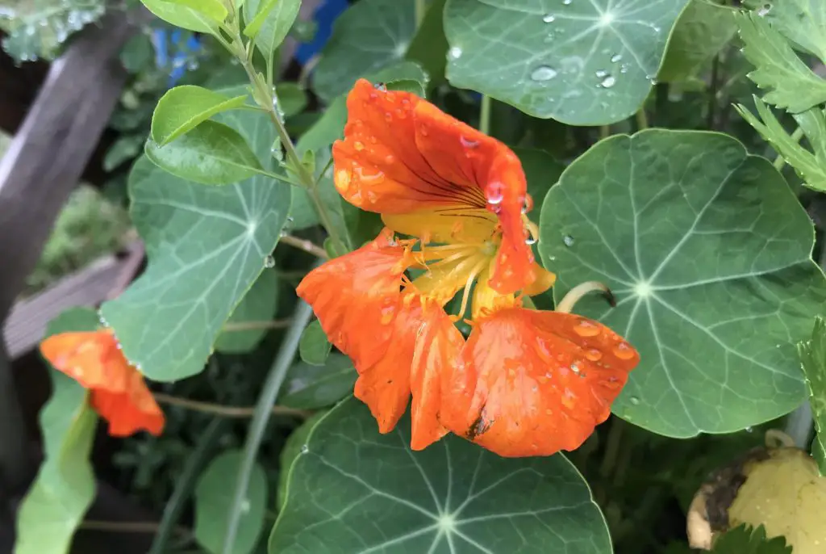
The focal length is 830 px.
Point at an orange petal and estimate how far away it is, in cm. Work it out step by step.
Position in the image: (536, 382)
Endpoints: (441, 410), (636, 352)
Size in the image = √((636 − 441)² + (410 − 352)²) = 203 px
True size ≈ 2.8 cm
Depth = focal length × true size / size in the image = 830 × 2.8 / 203 = 11.4 cm
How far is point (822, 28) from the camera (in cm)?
13.6
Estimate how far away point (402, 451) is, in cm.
15.1
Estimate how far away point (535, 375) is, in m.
0.114
